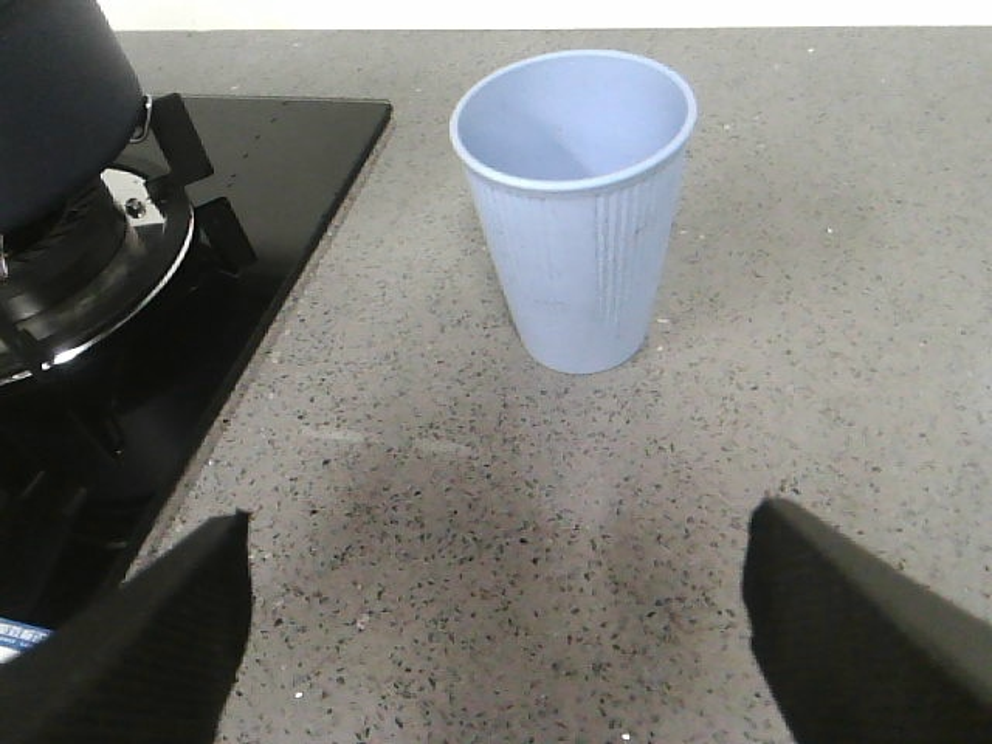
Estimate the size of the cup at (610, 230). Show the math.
Physical size ≈ 11.5 cm
Edge pixels: (550, 54), (646, 334)
Size in pixels = √((646 - 550)² + (334 - 54)²) = 296 px
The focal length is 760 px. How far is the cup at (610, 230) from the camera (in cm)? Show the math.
Depth = focal length × physical size / size in pixels = 760 × 11.5 / 296 = 29.5 cm
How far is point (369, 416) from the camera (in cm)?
31.9
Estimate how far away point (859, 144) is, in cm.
40.0
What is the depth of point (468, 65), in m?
0.504
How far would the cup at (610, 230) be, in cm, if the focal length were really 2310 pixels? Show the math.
Depth = focal length × physical size / size in pixels = 2310 × 11.5 / 296 = 89.7 cm
